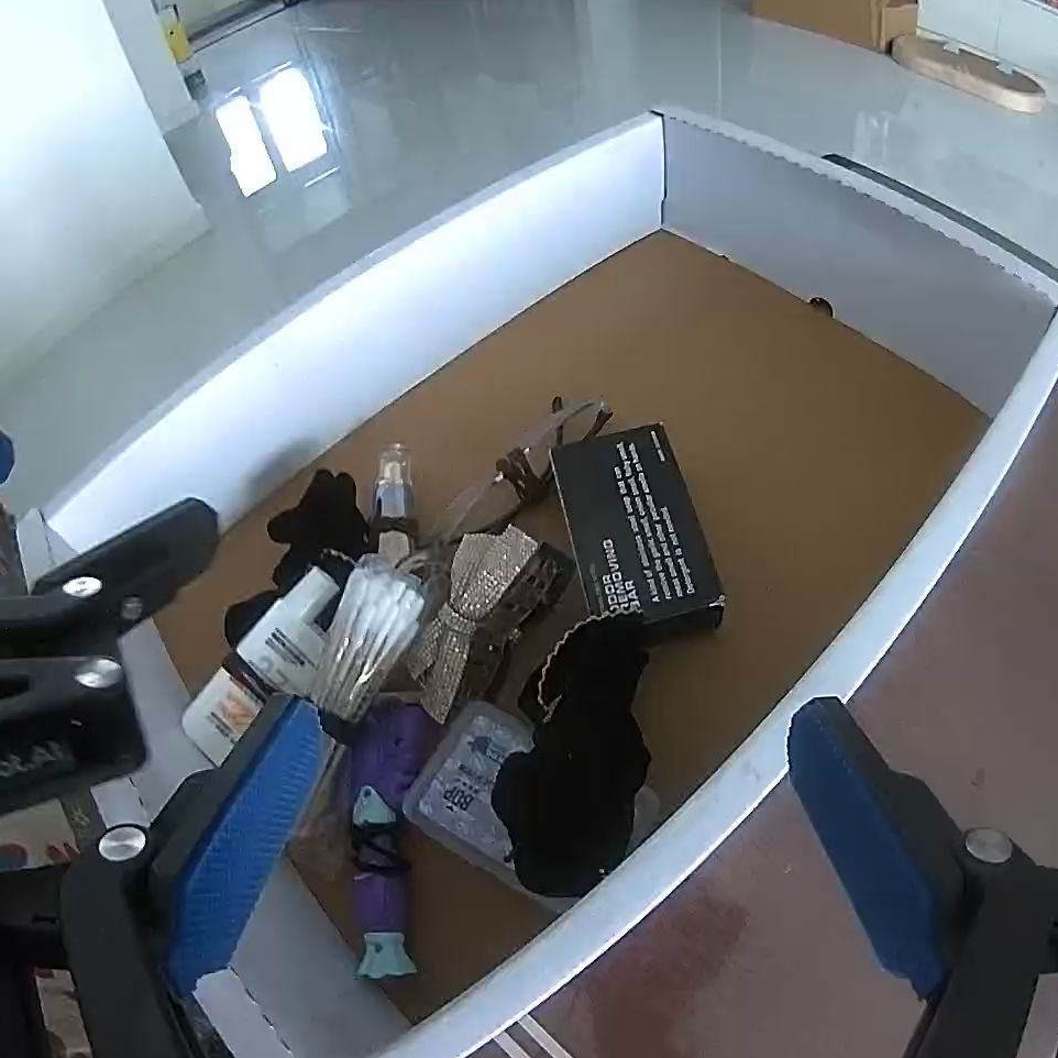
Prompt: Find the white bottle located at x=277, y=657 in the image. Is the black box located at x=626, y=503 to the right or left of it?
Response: right

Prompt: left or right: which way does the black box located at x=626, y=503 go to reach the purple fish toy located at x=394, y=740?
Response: left

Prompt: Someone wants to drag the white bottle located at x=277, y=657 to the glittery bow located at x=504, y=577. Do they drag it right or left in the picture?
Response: right

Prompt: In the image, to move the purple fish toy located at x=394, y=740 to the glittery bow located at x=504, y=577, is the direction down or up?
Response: up

